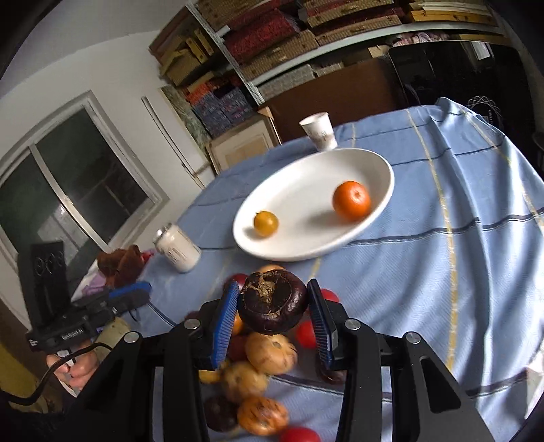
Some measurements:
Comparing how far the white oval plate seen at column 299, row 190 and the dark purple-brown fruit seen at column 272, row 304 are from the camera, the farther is the white oval plate.
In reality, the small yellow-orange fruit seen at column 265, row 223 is 3.7 cm wide.
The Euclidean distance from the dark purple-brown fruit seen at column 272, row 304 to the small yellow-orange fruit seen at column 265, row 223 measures 19.2 cm.
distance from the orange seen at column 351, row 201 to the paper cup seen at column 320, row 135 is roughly 28.8 cm
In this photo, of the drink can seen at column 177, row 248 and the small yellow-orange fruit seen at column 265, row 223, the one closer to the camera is the small yellow-orange fruit.
